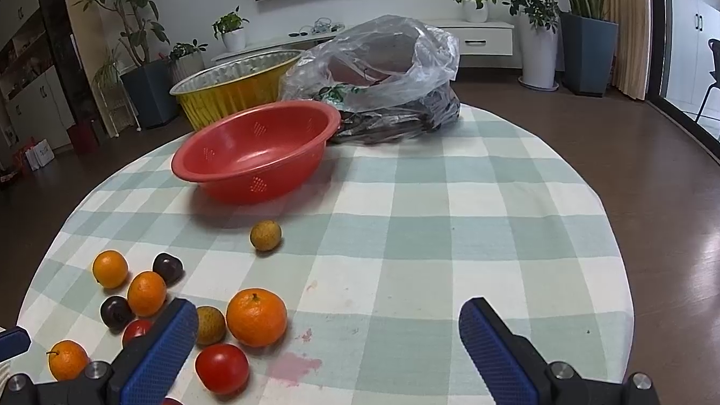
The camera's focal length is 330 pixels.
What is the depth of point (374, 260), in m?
0.251
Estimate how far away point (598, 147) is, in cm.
114.9
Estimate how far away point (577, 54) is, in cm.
149.6
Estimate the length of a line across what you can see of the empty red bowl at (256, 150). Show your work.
Actual size: about 16.1 cm
Edge pixels: (179, 178), (335, 132)
Size in the image = sqrt((335 - 179)^2 + (178 - 132)^2) = 163 px
